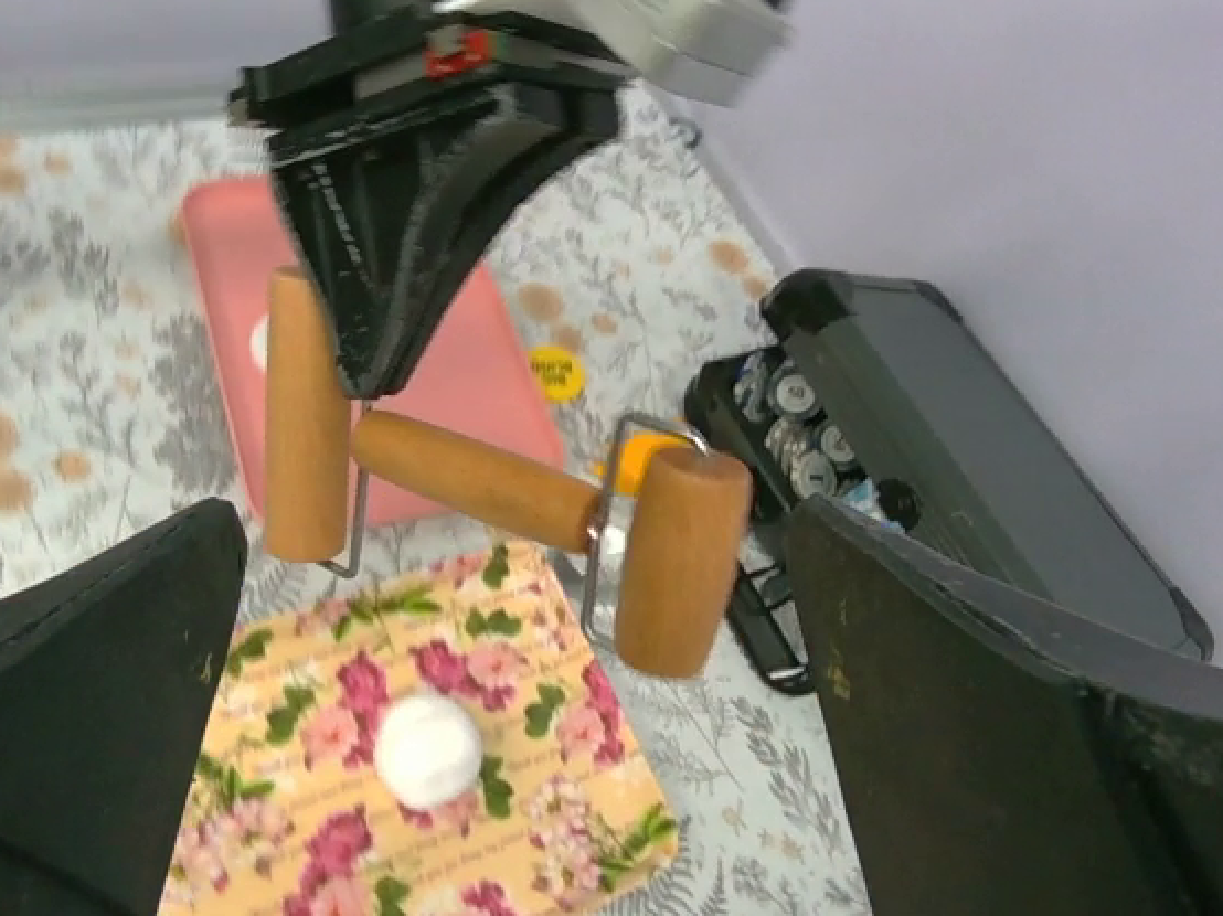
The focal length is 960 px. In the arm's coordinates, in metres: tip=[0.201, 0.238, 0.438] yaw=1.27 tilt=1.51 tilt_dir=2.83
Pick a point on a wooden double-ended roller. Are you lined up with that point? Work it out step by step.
Wooden double-ended roller: pixel (460, 473)
Where the gripper would land if it went straight down: (318, 910)
Error right in the image ≈ 0.011 m
Error up in the image ≈ 0.078 m
Image right, in the arm's axes = (cos(yaw), sin(yaw)) = (cos(1.27), sin(1.27)) = (0.296, 0.955)
Image up, in the arm's axes = (-sin(yaw), cos(yaw)) = (-0.955, 0.296)
Move = error right · image right + error up · image up = 0.011 · (0.296, 0.955) + 0.078 · (-0.955, 0.296) = (-0.071, 0.034) m
Goal = tip + move = (0.201, 0.238) + (-0.071, 0.034) = (0.130, 0.272) m
Length of the move = √((-0.071)² + 0.034²) = 0.079 m
Lined up (within 0.02 m)? 0.079 ≥ 0.02, so no
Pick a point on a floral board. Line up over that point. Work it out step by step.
Floral board: pixel (305, 844)
Where the gripper would land if it went straight down: (318, 910)
Error right in the image ≈ -0.010 m
Error up in the image ≈ 0.030 m
Image right, in the arm's axes = (cos(yaw), sin(yaw)) = (cos(1.27), sin(1.27)) = (0.296, 0.955)
Image up, in the arm's axes = (-sin(yaw), cos(yaw)) = (-0.955, 0.296)
Move = error right · image right + error up · image up = -0.010 · (0.296, 0.955) + 0.030 · (-0.955, 0.296) = (-0.032, -0.001) m
Goal = tip + move = (0.201, 0.238) + (-0.032, -0.001) = (0.169, 0.237) m
Length of the move = √((-0.032)² + (-0.001)²) = 0.032 m
Already lined up (within 0.02 m)? 0.032 ≥ 0.02, so no
